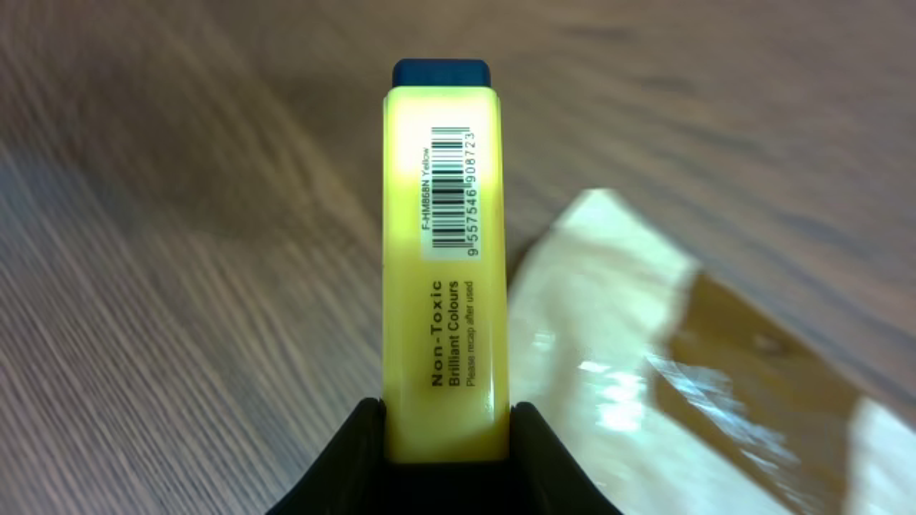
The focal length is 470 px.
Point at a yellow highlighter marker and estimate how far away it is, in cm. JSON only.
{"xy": [447, 366], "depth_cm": 8.3}
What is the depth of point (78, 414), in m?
0.160
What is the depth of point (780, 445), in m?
0.147
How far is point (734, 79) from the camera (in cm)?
17.3
